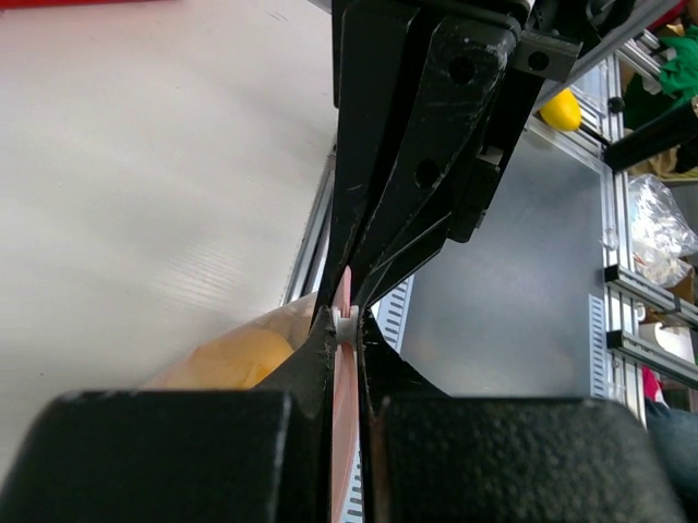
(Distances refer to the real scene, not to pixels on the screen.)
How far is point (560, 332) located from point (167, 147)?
60.5 cm

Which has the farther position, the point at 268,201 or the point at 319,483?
the point at 268,201

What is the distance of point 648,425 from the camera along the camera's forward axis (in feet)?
2.31

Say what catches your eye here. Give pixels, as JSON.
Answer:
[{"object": "thin pinkish-red zipper", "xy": [343, 403]}]

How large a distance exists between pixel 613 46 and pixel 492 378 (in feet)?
1.78

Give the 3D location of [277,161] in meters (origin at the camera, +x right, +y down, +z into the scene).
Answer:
(-0.093, -0.128, 0.529)

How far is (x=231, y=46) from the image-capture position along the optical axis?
554 mm

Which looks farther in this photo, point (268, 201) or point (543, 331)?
point (543, 331)

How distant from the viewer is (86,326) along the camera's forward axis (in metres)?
0.38

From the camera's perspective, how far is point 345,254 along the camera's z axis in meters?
0.17

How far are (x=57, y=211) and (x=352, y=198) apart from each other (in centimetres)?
37.5

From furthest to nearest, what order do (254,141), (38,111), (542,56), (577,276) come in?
(577,276) → (254,141) → (38,111) → (542,56)

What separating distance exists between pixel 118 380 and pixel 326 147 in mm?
368

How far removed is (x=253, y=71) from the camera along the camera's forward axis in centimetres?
55.6

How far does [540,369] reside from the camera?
61.2cm

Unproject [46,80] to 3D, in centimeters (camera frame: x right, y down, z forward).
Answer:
(-31.8, -19.2, 43.7)

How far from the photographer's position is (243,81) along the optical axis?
54.4 cm

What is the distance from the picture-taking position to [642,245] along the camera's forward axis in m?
0.99
